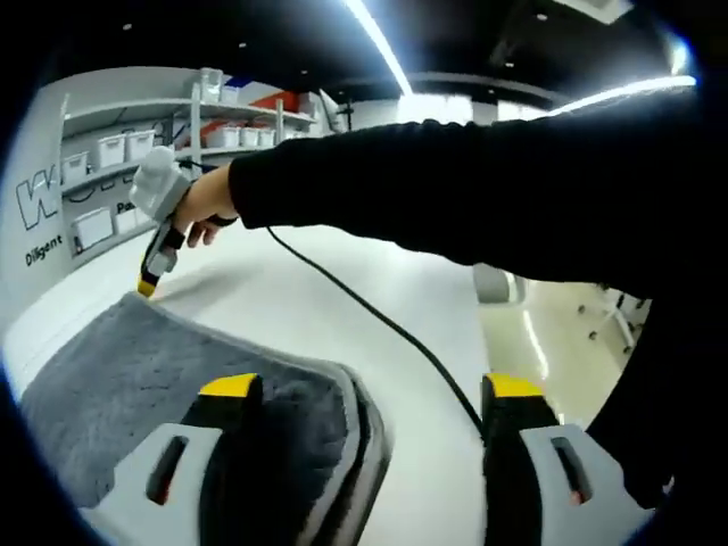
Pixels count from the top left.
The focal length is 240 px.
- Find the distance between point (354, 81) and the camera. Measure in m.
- 3.723m
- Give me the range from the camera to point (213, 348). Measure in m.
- 0.150m
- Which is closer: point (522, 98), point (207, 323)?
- point (207, 323)
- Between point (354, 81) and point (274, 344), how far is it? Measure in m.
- 5.248m
